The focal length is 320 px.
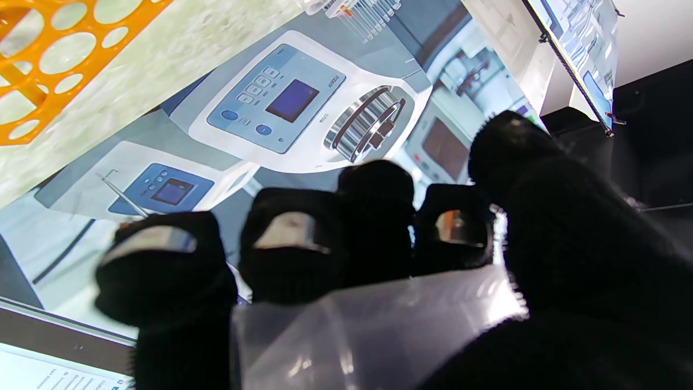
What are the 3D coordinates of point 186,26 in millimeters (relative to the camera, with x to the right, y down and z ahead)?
(-166, -175, 340)

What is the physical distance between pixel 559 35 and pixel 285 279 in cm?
192.0

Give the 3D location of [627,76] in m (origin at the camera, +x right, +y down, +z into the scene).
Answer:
(2.966, -1.248, 3.301)

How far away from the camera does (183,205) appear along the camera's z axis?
564 mm

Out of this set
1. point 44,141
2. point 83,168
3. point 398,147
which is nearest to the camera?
point 44,141

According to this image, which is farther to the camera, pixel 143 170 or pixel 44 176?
pixel 143 170

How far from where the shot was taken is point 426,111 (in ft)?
3.338

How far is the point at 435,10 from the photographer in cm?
112.9

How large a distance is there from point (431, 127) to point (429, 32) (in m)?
0.394

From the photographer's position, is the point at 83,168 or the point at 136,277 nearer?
the point at 136,277

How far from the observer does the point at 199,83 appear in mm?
644

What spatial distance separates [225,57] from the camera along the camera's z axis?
1.632 ft

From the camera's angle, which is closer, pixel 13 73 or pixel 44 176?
pixel 13 73

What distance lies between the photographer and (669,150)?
3092 mm

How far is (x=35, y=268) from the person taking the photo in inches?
17.61

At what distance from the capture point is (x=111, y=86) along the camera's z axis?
0.325 m

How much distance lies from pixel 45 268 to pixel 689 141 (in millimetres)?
4552

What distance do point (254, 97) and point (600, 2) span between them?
2.611 metres

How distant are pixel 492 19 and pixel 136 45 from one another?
260.0cm

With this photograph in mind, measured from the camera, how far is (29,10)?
12.9 cm

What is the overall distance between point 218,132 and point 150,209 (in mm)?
189

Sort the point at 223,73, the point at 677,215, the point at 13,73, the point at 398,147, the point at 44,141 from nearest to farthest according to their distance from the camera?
the point at 13,73, the point at 44,141, the point at 223,73, the point at 398,147, the point at 677,215

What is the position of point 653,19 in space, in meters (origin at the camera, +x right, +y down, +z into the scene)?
(2.754, -1.571, 2.783)
